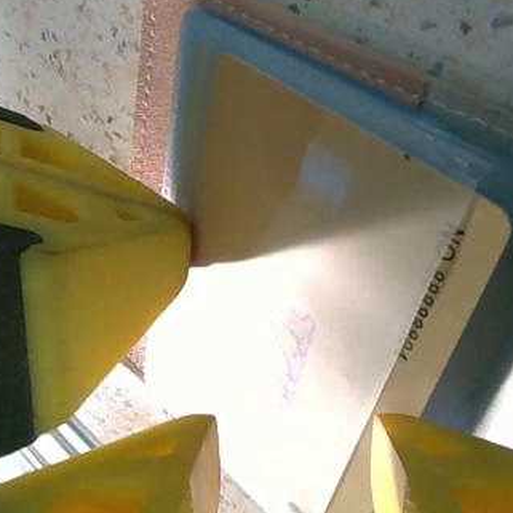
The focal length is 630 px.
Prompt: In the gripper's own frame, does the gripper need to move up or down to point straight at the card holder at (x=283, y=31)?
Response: up

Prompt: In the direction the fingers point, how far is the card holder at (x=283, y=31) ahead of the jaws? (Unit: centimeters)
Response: 3.7

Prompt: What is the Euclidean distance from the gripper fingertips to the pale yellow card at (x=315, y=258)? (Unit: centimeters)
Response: 2.8

